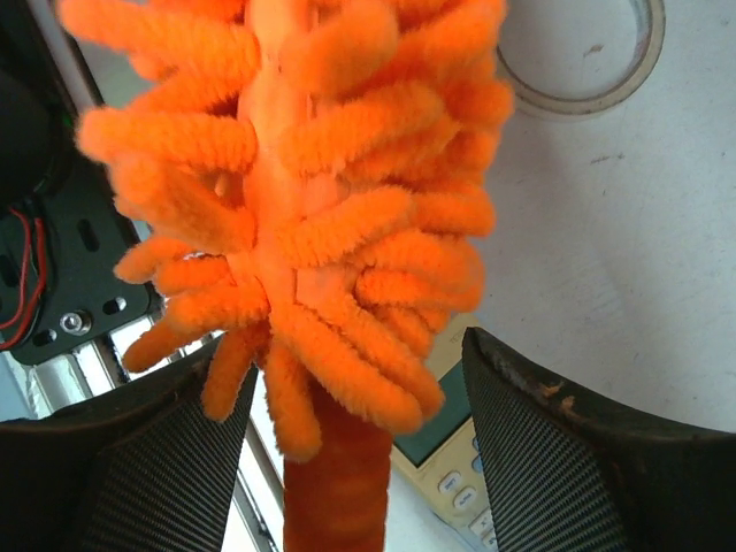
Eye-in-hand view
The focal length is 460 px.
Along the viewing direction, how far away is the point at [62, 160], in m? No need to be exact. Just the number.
0.21

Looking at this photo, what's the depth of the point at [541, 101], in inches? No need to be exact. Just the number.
9

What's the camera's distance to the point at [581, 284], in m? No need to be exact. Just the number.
0.23

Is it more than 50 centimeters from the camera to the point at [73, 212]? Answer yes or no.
No

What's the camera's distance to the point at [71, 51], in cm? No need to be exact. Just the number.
22

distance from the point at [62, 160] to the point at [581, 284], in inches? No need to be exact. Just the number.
10

